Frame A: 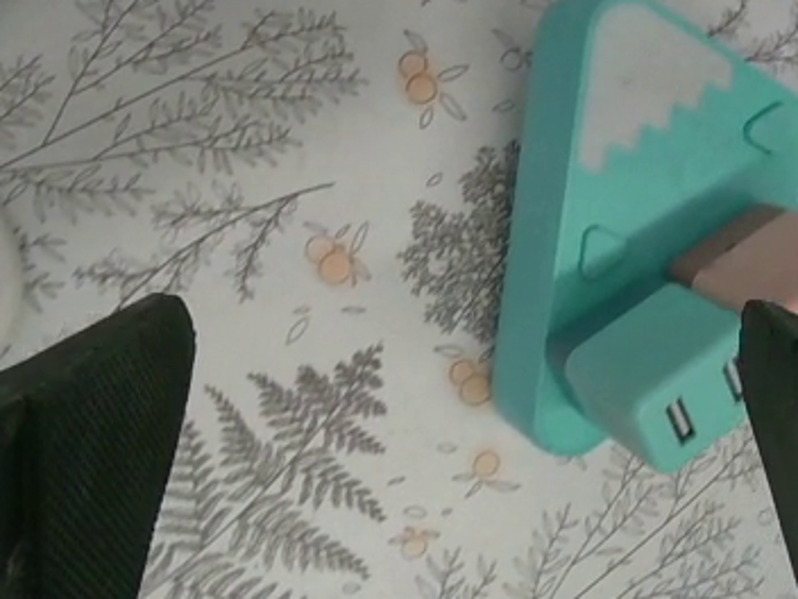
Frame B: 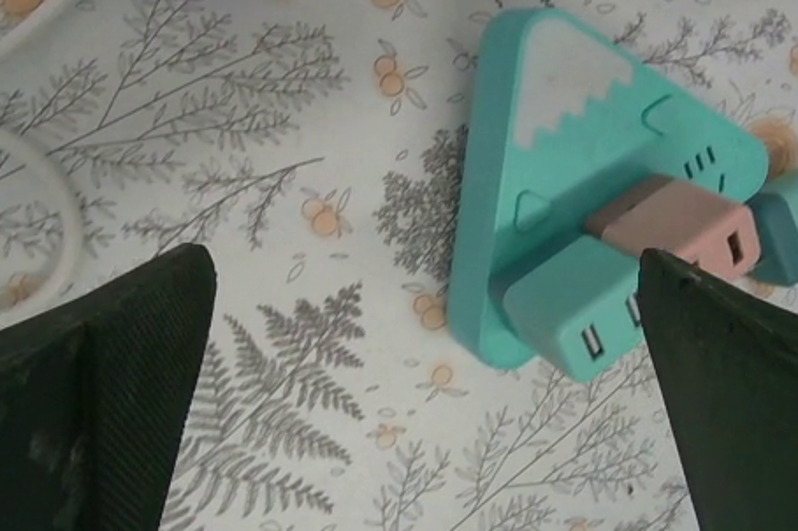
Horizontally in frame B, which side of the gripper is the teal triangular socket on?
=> Right.
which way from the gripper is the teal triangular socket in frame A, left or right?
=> Right.
